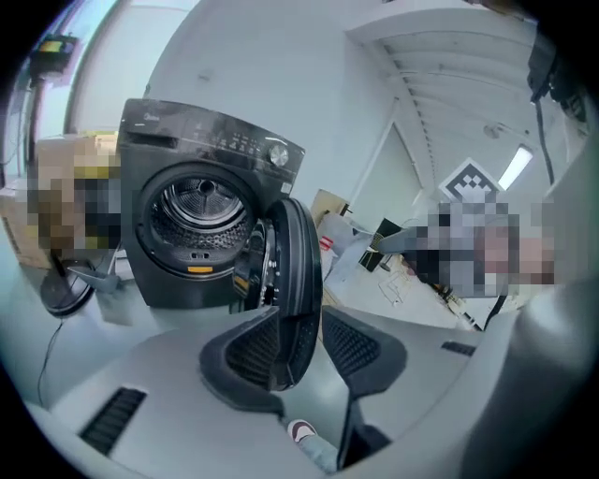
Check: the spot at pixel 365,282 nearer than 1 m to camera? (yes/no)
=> No
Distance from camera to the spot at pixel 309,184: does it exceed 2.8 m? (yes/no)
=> No
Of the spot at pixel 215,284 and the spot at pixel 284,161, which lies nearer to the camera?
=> The spot at pixel 284,161
